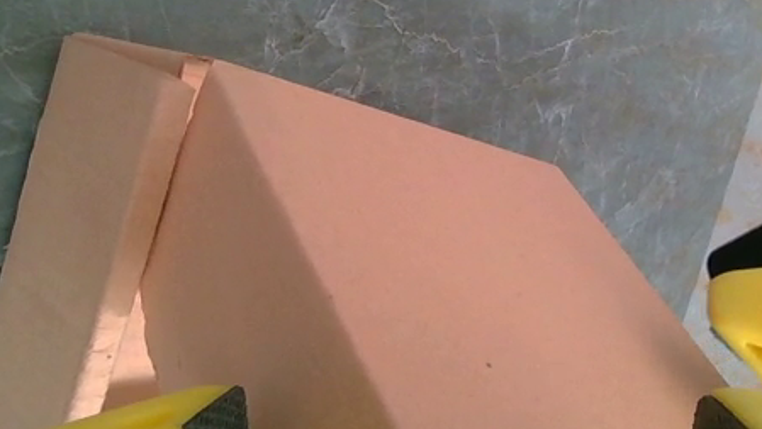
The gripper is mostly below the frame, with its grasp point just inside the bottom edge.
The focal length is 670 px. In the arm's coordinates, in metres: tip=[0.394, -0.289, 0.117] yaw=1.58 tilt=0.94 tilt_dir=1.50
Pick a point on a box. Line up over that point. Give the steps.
Box: at (421, 321)
Spot straight below the gripper: (472, 416)
Offset right in the picture ≈ 0.008 m (measured in the arm's xy plane; from this camera angle, the point appears left of the landing spot)
Offset up in the picture ≈ 0.003 m
Picture right, in the arm's axes = (cos(yaw), sin(yaw)) = (cos(1.58), sin(1.58)) = (-0.009, 1.000)
Picture up, in the arm's axes = (-sin(yaw), cos(yaw)) = (-1.000, -0.009)
Move = offset right · picture right + offset up · picture up = 0.008 · (-0.009, 1.000) + 0.003 · (-1.000, -0.009) = (-0.003, 0.008) m
New position = tip + move = (0.394, -0.289) + (-0.003, 0.008) = (0.391, -0.281) m
Distance to move = √((-0.003)² + 0.008²) = 0.009 m
Already lined up (within 0.02 m)? 0.009 < 0.02, so yes
